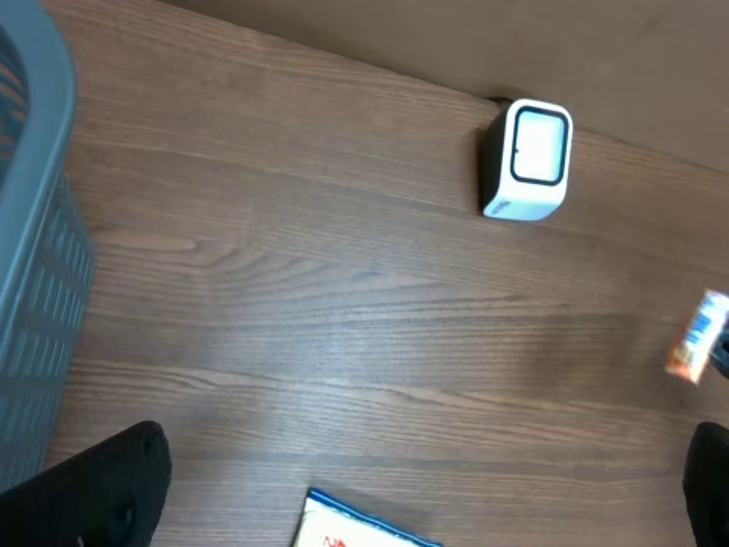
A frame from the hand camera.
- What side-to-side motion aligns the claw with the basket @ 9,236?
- About 6.6 inches left, I think.
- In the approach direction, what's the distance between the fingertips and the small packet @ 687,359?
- 10.0 inches.
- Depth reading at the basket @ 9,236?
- Close to 7.9 inches.
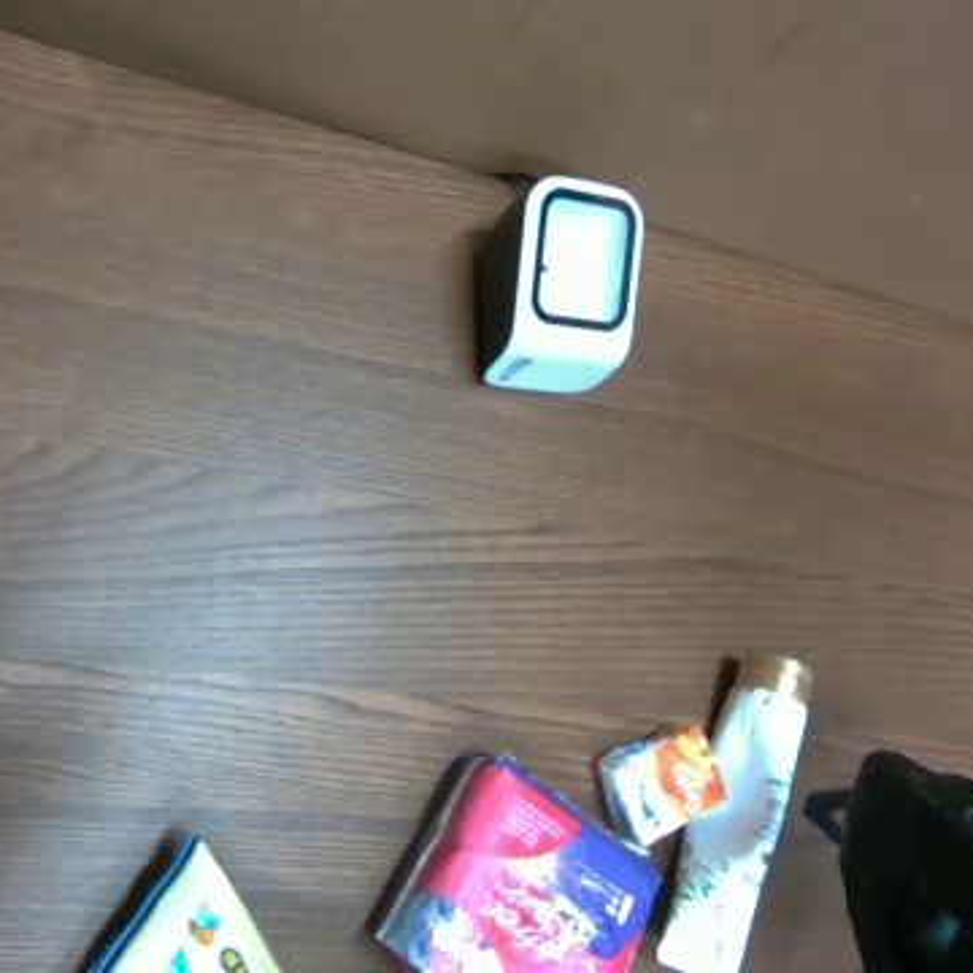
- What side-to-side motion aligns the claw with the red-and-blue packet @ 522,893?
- About 3.3 inches right, I think.
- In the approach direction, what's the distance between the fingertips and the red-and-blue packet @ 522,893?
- 10.3 inches.
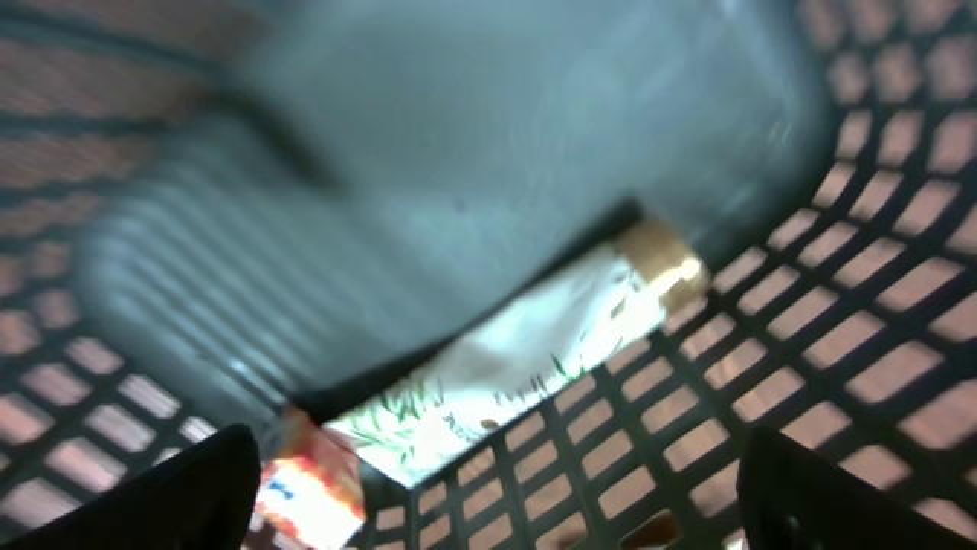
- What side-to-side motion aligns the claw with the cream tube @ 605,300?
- About 2.2 inches right, I think.
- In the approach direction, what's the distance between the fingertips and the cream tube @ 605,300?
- 5.5 inches.
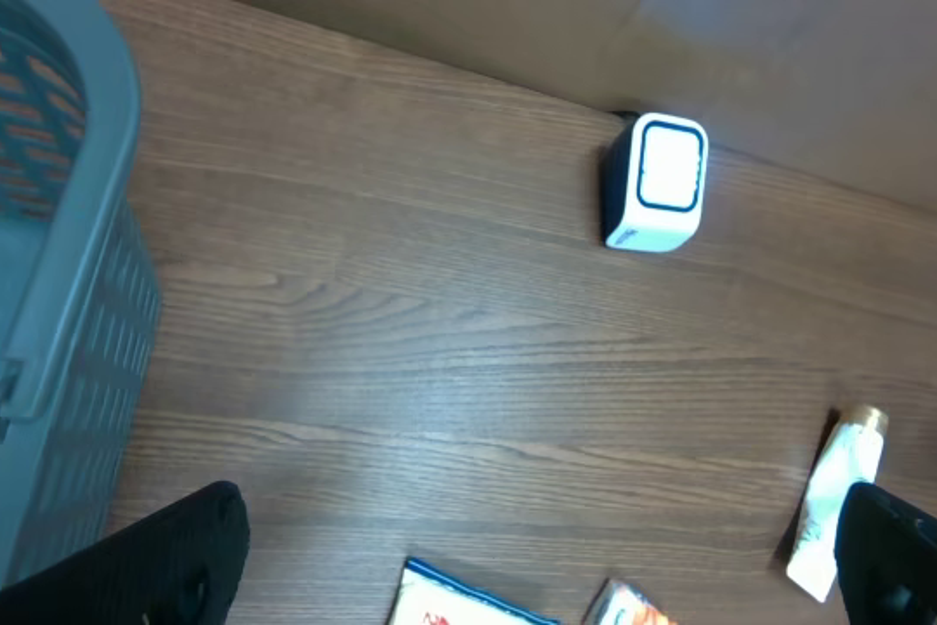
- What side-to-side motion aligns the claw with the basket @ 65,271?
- About 6.6 inches left, I think.
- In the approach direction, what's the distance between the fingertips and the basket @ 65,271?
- 4.6 inches.
